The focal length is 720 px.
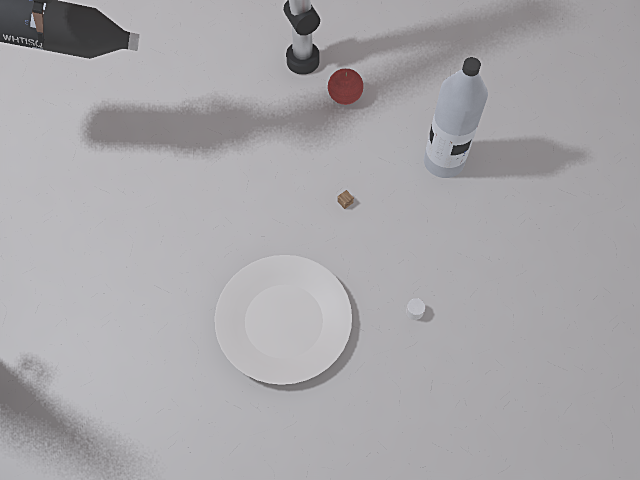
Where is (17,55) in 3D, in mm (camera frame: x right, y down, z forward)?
(-702, -428, 1660)

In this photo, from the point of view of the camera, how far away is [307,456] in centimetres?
125.8

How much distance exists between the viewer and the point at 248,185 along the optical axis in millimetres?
1506

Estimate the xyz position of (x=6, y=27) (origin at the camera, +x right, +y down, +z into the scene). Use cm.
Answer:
(-52.5, -35.6, 119.7)

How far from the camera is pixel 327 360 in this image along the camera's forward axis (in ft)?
4.314

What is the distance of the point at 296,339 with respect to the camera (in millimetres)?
1350

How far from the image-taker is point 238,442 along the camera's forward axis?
4.162ft

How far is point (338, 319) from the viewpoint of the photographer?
4.454ft

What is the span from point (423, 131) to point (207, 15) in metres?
0.600

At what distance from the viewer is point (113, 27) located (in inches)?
49.20

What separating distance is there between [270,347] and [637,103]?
989 millimetres

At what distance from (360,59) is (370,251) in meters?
0.494

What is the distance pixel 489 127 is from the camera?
157.5cm

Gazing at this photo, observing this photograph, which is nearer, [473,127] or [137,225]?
[473,127]

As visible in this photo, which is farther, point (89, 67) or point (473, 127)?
point (89, 67)

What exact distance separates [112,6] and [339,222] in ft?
2.628
